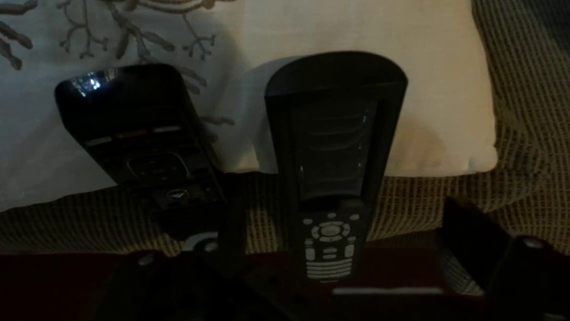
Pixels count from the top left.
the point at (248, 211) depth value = 26.8 centimetres
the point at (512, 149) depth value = 24.6 centimetres
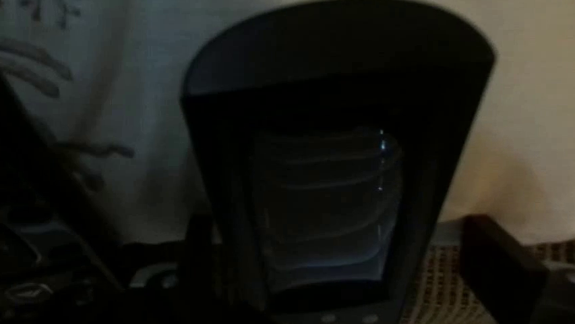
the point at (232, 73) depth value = 9.3 centimetres
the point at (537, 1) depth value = 14.6 centimetres
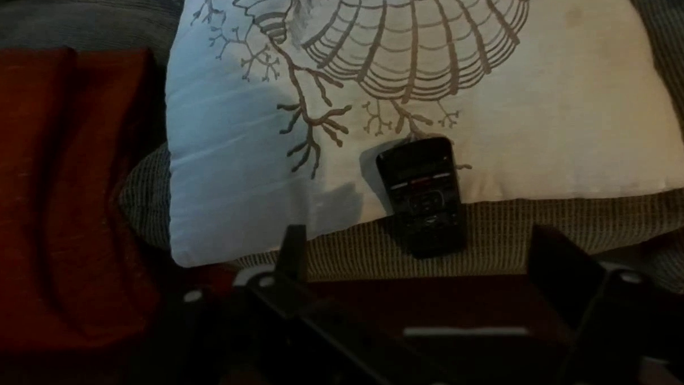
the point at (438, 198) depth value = 31.1 centimetres
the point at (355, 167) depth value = 31.7 centimetres
